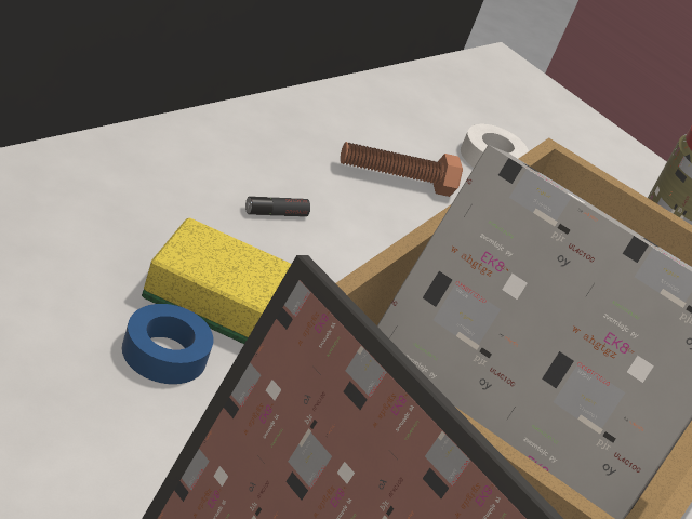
Query: the depth at the sponge seen at (214, 278)?
(a) 61 centimetres (b) 86 centimetres (c) 170 centimetres (d) 121 centimetres
Result: (b)
Query: Which object, point (331, 110) or the box seen at (564, 330), has more distance to the camera?
(a) the box seen at (564, 330) (b) point (331, 110)
Result: (b)
Query: Relative to the camera, is point (424, 514) nearer than point (62, 151)?
(a) Yes (b) No
Result: (a)
Query: Can you measure the box seen at (564, 330) to the sponge seen at (214, 278)?
(a) 34 centimetres (b) 24 centimetres (c) 17 centimetres (d) 12 centimetres
Result: (b)
Query: Say the depth of point (613, 65).
(a) 213 centimetres (b) 307 centimetres (c) 444 centimetres (d) 148 centimetres
Result: (d)
